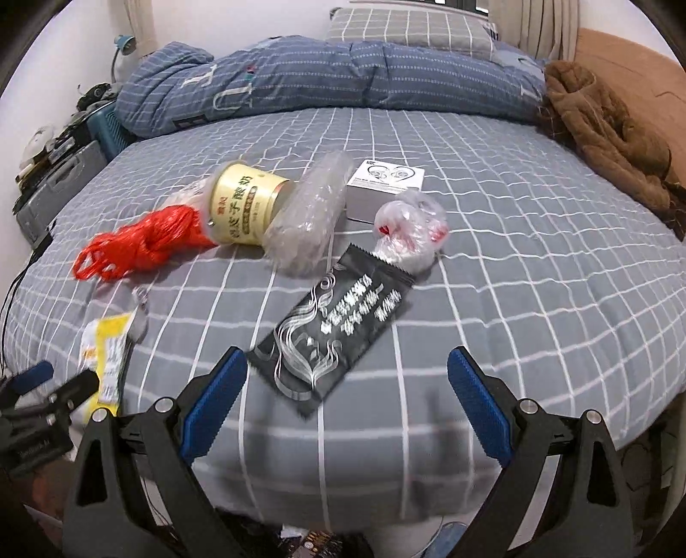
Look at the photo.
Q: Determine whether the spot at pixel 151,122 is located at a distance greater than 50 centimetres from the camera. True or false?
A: true
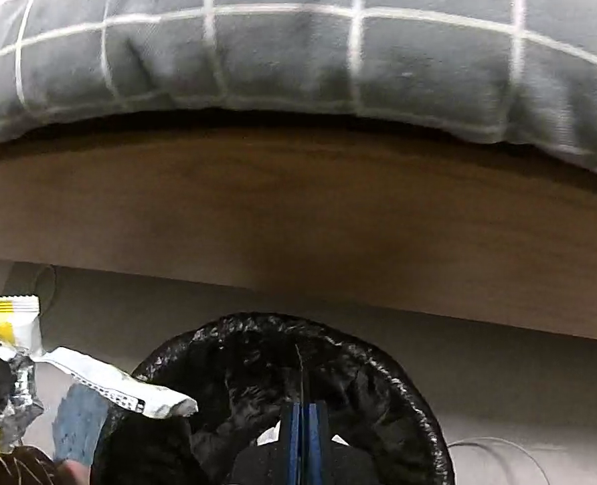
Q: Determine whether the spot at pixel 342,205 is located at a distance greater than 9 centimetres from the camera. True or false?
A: true
